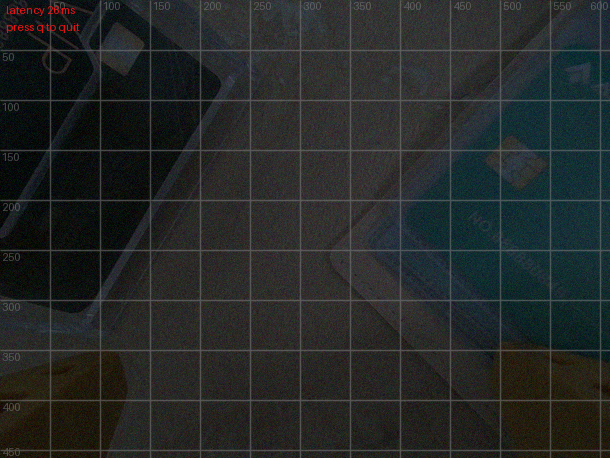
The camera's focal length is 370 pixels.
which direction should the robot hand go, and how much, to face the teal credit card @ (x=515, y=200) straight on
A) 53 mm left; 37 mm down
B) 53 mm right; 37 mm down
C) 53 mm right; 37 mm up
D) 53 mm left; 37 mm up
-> C)
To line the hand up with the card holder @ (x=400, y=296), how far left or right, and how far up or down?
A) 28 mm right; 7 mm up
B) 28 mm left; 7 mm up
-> A)
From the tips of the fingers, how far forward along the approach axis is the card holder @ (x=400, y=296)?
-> 18 mm
